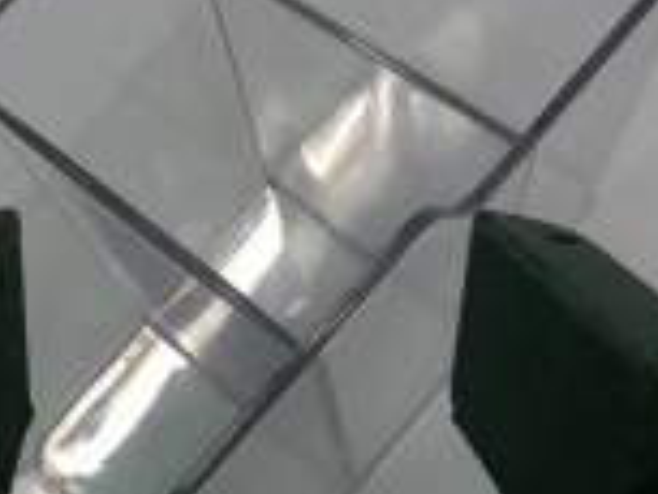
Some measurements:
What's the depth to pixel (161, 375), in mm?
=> 206 mm
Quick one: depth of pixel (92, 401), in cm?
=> 20.5 cm
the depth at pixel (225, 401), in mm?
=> 204 mm
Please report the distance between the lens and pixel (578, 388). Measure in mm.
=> 90 mm
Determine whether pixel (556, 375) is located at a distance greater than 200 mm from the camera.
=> no
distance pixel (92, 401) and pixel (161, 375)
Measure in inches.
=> 0.7 in
